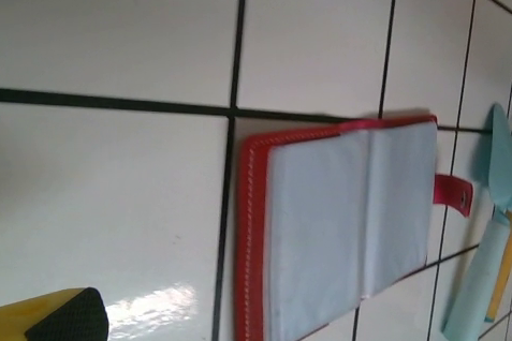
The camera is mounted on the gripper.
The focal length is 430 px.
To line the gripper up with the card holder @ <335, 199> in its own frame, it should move 13 millimetres right and 37 millimetres down.
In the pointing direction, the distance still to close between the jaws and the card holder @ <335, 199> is 103 millimetres.
